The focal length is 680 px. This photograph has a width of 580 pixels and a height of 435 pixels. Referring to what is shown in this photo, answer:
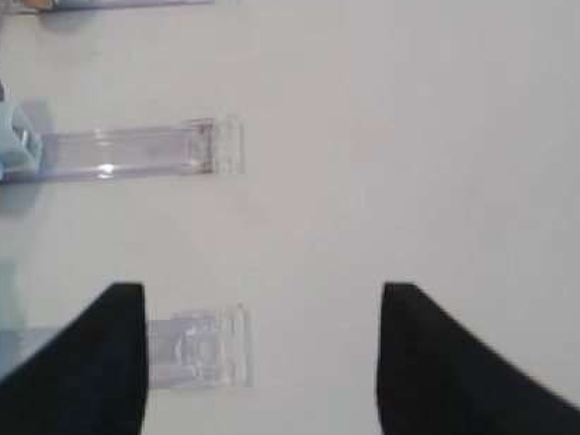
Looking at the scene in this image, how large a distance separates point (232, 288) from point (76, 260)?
0.09 m

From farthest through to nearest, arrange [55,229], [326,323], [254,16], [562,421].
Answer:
[254,16]
[55,229]
[326,323]
[562,421]

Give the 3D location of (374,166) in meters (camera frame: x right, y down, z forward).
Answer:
(0.048, -0.029, 0.392)

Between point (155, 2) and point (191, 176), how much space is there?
157mm

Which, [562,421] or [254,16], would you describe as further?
[254,16]

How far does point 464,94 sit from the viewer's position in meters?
0.42

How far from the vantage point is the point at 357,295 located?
34.8cm

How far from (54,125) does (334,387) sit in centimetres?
23.0

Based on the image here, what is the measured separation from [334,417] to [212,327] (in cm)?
7.2

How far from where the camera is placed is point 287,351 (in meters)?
0.33

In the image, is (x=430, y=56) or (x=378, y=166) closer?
(x=378, y=166)

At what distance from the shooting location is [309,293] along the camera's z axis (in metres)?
0.35

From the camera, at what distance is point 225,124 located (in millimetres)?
410

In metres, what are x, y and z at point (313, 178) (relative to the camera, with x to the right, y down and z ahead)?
(0.013, -0.022, 0.387)

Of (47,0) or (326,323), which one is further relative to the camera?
(47,0)

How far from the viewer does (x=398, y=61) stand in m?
0.44

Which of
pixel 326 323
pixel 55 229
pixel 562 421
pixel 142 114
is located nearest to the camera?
pixel 562 421

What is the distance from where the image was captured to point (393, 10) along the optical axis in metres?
0.46

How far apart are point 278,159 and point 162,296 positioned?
105 millimetres

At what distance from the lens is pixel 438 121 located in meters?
0.41

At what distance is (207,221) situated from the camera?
0.37 meters

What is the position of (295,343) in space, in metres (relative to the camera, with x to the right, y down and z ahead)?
(0.003, 0.060, 0.334)

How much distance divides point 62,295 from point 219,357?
0.09 meters
